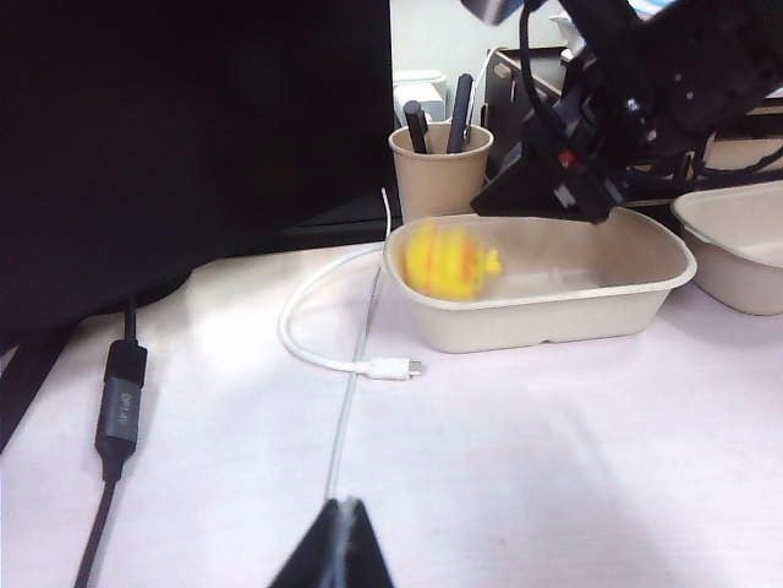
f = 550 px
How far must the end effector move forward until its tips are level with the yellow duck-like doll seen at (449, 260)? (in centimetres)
About 26.5 cm along the axis.
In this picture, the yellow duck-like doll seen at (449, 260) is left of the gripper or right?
Right!
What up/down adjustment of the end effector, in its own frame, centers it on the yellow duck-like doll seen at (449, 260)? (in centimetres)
The gripper should go 7.7 cm down.
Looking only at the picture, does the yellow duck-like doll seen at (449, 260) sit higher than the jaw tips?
Yes.
